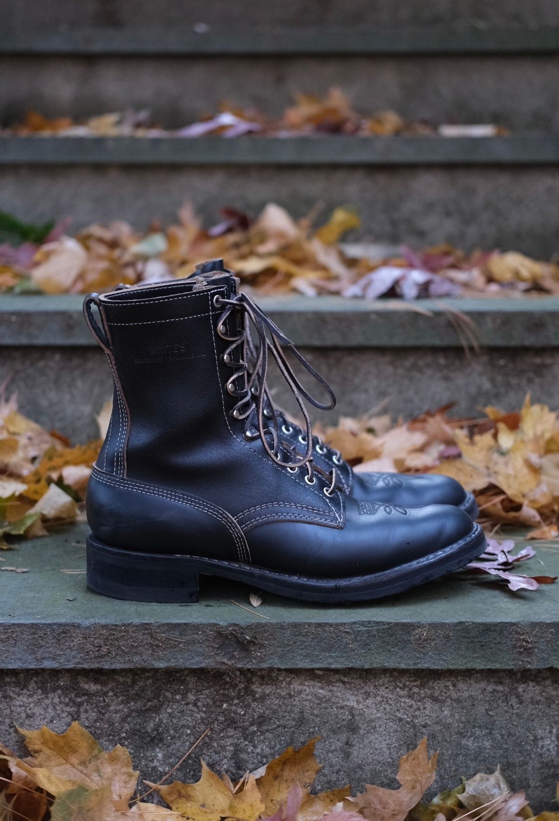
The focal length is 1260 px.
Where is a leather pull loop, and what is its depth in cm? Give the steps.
Location: (93, 322)
Endpoints: (88, 294), (107, 352)
Apparent size = sqrt((107 - 88)^2 + (352 - 294)^2) = 61 px
Real size ≈ 4.7 cm
Depth = focal length * real size / apparent size = 1260 * 4.7 / 61 = 97.1 cm
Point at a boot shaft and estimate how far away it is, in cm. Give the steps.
Location: (194, 403)
Endpoints: (123, 290), (263, 514)
Apparent size = sqrt((263 - 123)^2 + (514 - 290)^2) = 264 px
Real size ≈ 20.1 cm
Depth = focal length * real size / apparent size = 1260 * 20.1 / 264 = 95.9 cm
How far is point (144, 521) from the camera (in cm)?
96.1
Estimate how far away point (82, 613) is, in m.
0.946
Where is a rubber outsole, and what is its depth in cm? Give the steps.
Location: (188, 570)
Endpoints: (89, 577), (483, 548)
Apparent size = sqrt((483 - 89)^2 + (577 - 548)^2) = 395 px
Real size ≈ 30.4 cm
Depth = focal length * real size / apparent size = 1260 * 30.4 / 395 = 97.0 cm
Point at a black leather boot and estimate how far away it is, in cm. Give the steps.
Location: (231, 470)
Endpoints: (84, 305), (386, 594)
Apparent size = sqrt((386 - 84)^2 + (594 - 305)^2) = 418 px
Real size ≈ 31.9 cm
Depth = focal length * real size / apparent size = 1260 * 31.9 / 418 = 96.2 cm
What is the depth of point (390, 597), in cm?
98.1
